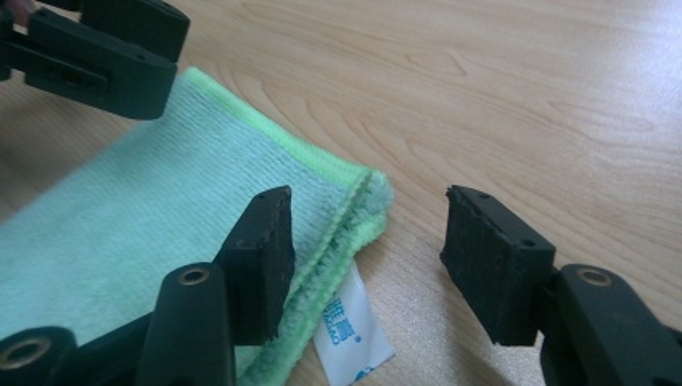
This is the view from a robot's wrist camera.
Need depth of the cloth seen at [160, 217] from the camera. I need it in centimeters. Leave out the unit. 11.4
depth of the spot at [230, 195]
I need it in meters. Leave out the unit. 0.115
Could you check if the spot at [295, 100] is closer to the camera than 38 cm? Yes
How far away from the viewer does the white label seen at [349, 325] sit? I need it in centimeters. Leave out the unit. 10.4
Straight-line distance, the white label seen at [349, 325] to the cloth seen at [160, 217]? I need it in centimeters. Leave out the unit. 7.0
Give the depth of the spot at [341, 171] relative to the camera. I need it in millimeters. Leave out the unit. 111
